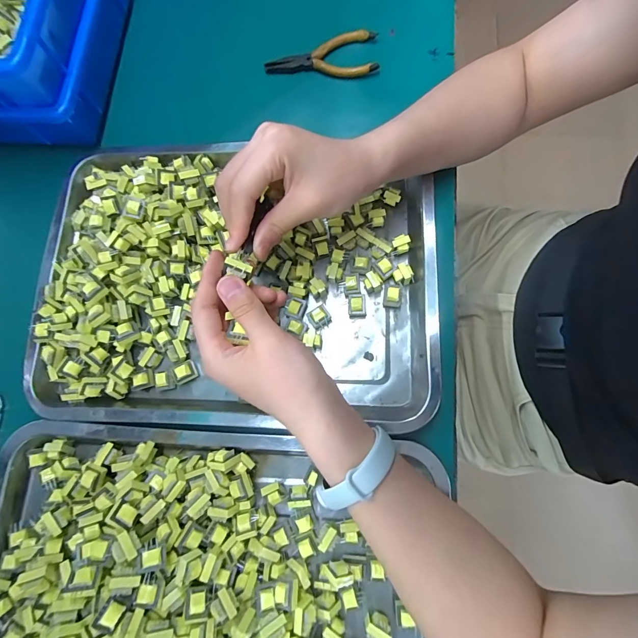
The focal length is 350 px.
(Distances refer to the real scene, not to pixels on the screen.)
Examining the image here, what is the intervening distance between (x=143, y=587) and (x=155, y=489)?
6.5 cm

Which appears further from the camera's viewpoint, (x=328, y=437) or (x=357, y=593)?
(x=357, y=593)

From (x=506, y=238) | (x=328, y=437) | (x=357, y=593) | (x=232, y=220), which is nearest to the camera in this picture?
(x=328, y=437)

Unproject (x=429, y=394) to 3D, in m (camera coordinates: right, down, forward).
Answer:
(0.094, 0.064, 0.301)

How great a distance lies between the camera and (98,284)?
1.065 feet

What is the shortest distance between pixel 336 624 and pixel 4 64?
1.760 ft

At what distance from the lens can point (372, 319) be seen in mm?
343

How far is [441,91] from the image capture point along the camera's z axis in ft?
1.054

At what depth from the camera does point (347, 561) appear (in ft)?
0.954

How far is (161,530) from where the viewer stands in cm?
27.5

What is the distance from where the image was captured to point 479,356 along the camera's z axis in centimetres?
42.4

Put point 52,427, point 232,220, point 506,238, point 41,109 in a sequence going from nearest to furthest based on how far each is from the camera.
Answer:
point 232,220 → point 52,427 → point 41,109 → point 506,238

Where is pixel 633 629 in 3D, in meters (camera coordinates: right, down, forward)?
(0.162, 0.160, 0.182)

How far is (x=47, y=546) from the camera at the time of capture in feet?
0.892

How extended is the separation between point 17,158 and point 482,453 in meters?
0.713

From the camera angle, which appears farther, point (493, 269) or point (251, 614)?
point (493, 269)

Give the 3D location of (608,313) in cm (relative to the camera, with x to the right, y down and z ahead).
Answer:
(25.0, -0.5, 30.6)

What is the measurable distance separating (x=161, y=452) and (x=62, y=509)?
0.267 feet

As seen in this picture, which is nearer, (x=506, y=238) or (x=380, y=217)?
(x=380, y=217)

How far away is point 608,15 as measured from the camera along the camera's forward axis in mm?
260

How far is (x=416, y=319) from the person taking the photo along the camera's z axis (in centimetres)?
33.7

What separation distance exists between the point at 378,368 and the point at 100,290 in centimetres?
26.5

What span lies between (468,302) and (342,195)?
0.242 m
